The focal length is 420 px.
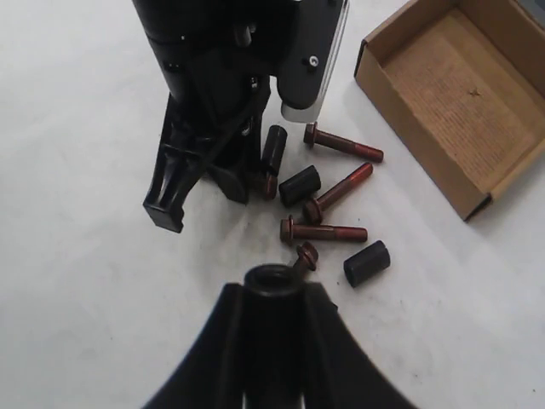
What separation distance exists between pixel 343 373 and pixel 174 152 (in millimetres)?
162

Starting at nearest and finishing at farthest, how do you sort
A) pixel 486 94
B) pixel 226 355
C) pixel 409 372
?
pixel 226 355 < pixel 409 372 < pixel 486 94

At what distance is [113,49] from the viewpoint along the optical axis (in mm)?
373

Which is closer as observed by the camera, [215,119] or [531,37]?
[215,119]

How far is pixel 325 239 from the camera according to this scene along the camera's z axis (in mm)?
303

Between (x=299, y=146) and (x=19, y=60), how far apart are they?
24.3 centimetres

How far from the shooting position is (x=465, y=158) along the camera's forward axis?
0.334 meters

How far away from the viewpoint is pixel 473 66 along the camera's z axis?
37.3 centimetres

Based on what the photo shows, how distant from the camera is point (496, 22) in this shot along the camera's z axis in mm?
372

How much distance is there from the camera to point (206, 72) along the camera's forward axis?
0.197 m

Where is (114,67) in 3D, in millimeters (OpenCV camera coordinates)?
(-138, -102, 366)

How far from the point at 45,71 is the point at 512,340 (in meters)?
0.402

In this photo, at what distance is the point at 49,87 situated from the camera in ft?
1.127

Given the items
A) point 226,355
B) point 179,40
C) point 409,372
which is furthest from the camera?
point 409,372

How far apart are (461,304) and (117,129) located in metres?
0.286

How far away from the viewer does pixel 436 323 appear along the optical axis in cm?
28.1

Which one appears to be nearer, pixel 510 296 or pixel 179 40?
pixel 179 40

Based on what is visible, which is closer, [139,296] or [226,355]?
[226,355]

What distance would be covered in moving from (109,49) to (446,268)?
0.327 m

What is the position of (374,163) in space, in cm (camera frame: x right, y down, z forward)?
(7.9, -1.9, 33.4)

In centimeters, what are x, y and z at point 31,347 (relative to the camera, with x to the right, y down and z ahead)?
(-14.9, 9.9, 26.1)

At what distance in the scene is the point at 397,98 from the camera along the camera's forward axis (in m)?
0.329

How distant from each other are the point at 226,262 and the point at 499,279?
0.627 ft
